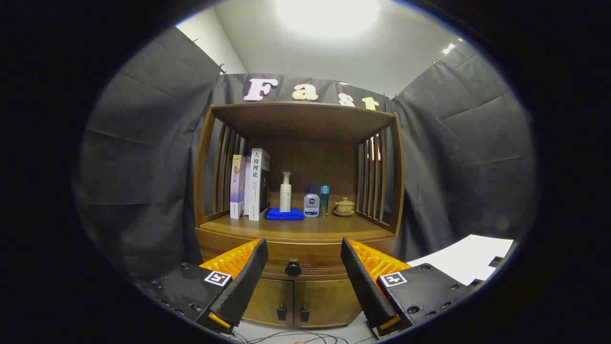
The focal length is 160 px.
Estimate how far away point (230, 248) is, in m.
0.320
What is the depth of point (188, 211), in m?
0.720
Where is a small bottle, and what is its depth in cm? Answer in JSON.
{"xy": [325, 190], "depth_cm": 59.8}
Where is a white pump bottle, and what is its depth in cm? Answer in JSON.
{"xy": [285, 187], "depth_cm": 58.8}
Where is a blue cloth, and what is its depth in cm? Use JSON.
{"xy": [293, 215], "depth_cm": 52.9}
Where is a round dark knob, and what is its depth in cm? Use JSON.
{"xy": [293, 270], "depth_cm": 28.3}
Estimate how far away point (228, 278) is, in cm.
6.3
